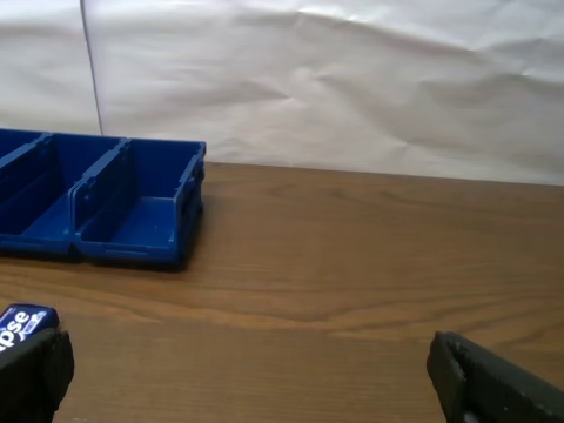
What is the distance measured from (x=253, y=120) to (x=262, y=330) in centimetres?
34.9

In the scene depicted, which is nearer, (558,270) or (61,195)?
(558,270)

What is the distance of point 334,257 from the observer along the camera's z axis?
42.2cm

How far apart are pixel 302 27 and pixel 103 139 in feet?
0.969

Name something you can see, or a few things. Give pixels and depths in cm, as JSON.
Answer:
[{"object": "blue bar", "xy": [4, 335], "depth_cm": 25.7}, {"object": "white backdrop", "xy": [351, 81], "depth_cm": 55.2}, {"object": "tray", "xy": [45, 193], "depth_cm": 44.1}]

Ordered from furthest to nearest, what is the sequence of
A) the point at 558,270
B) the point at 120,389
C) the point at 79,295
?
1. the point at 558,270
2. the point at 79,295
3. the point at 120,389

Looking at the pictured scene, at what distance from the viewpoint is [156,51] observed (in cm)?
52.4

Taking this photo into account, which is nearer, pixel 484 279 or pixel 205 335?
pixel 205 335

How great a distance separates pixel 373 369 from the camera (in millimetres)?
298

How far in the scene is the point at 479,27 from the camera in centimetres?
52.3

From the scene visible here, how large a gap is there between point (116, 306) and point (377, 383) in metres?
0.224

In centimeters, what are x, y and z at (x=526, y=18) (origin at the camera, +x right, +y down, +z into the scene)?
(31.4, -24.9, 51.9)

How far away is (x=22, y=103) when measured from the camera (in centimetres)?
56.0

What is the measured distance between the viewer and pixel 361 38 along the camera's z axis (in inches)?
20.62

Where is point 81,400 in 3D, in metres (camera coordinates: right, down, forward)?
(-0.136, 0.129, 0.250)

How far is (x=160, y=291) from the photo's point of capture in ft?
1.147

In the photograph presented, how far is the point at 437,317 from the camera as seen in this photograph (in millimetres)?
355

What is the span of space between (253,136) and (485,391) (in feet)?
1.771
